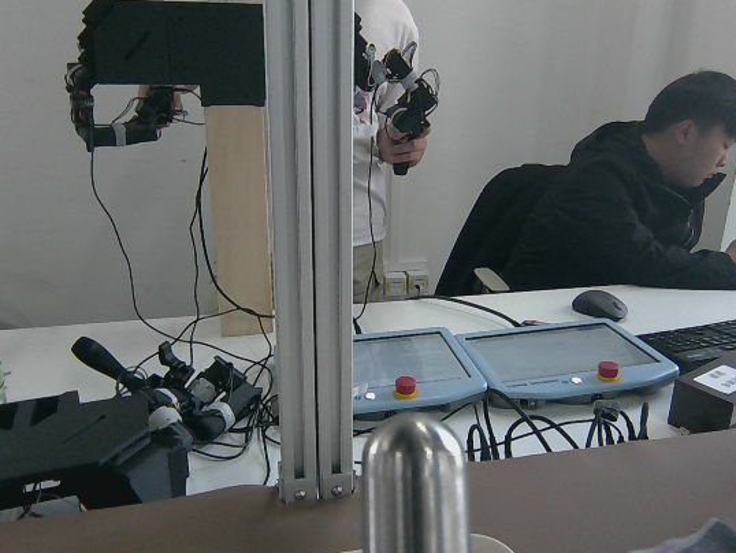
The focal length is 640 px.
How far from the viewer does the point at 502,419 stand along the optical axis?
873 millimetres

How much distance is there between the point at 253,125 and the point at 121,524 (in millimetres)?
686

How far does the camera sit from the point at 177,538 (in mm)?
513

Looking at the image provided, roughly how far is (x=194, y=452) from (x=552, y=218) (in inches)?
41.17

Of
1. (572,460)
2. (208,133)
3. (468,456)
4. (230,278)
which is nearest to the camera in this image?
(572,460)

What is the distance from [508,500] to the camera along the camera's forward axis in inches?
22.16

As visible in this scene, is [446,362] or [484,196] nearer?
[446,362]

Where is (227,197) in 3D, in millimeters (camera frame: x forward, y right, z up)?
(1071, -235, 132)

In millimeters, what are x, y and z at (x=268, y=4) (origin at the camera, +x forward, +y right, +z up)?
(440, -68, 186)

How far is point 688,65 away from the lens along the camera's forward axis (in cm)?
209.2

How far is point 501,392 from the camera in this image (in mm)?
887

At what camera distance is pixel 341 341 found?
52.0 cm

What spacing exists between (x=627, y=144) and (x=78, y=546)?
4.537 ft

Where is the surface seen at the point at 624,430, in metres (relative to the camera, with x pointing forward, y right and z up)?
(0.799, 0.324, -0.195)

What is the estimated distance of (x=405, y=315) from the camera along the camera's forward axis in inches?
48.37

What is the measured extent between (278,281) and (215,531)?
214mm

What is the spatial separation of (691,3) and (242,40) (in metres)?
1.721

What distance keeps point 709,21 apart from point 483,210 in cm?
94.4

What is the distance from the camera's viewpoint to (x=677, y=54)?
2.129 m

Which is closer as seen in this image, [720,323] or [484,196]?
[720,323]

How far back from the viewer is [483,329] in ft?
3.827

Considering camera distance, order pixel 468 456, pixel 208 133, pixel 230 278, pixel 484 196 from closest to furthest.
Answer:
pixel 468 456 → pixel 208 133 → pixel 230 278 → pixel 484 196

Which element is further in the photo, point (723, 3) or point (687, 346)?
point (723, 3)
